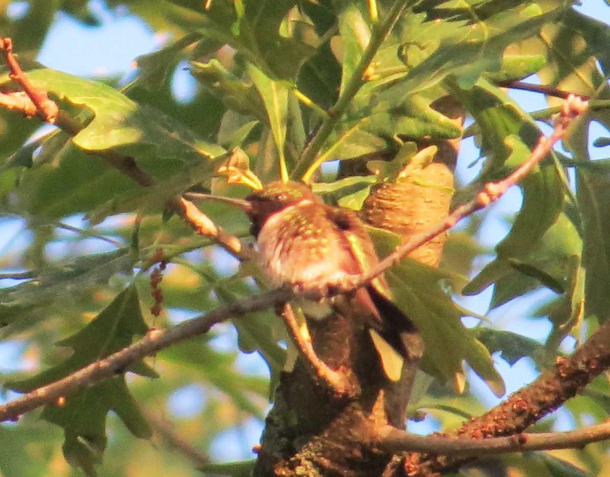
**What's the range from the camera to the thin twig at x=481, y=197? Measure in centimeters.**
Roughly 30.2 cm.

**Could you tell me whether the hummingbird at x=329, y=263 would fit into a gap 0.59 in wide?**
No.

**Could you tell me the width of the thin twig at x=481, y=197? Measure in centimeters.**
Somewhere near 0.3 cm.

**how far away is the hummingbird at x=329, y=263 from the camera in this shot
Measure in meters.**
Looks like 0.389 m.

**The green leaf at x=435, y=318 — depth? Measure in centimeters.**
I'd say 39.2 cm.

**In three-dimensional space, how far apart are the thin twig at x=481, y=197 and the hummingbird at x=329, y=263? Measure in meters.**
Roughly 0.095 m.

